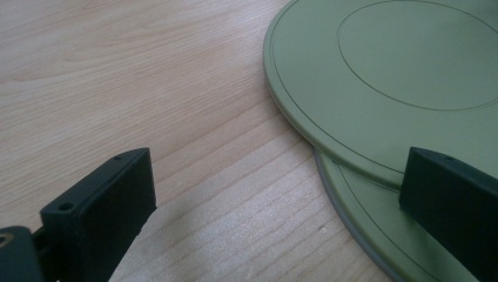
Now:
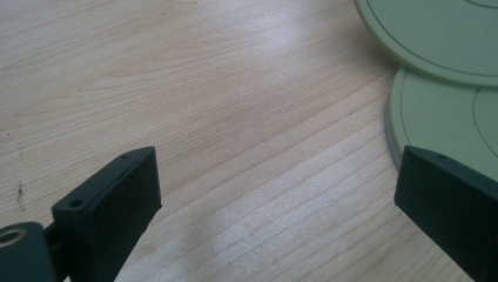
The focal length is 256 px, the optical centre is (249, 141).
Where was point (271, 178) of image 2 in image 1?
[180, 192]
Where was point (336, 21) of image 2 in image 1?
[272, 12]
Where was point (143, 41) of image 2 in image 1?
[58, 39]
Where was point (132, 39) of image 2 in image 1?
[45, 37]
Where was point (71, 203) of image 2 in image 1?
on the gripper
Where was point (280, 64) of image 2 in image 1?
[205, 60]
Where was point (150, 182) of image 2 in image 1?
on the gripper
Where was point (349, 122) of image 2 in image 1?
[273, 125]
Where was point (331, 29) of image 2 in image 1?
[266, 21]
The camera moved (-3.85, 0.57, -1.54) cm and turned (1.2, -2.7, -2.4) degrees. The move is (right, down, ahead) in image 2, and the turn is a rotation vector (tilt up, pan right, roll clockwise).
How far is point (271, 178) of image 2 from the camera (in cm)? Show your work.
Match in image 1: (180, 192)
Lens distortion: small
With the camera's turn undone = (180, 192) rotated by (-1.2, 2.7, 2.4) degrees = (190, 194)
Shift in x = 190 - 271 = -81 px
Pixels from centre = 190 - 249 = -59 px
Depth = (focal length × move right - pixels from centre × move ahead) / shift = (256 × (-3.85) - (-59) × (-1.54)) / (-81) = (-985.6 - 90.86) / (-81) = -1076.46 / (-81) = 13.3 cm
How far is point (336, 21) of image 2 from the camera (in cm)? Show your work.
Match in image 1: (272, 12)
Lens distortion: small
With the camera's turn undone = (272, 12) rotated by (-1.2, 2.7, 2.4) degrees = (289, 19)
Shift in x = 289 - 336 = -47 px
Pixels from centre = 289 - 249 = 40 px
Depth = (focal length × move right - pixels from centre × move ahead) / shift = (256 × (-3.85) - 40 × (-1.54)) / (-47) = (-985.6 - (-61.6)) / (-47) = -924 / (-47) = 19.7 cm
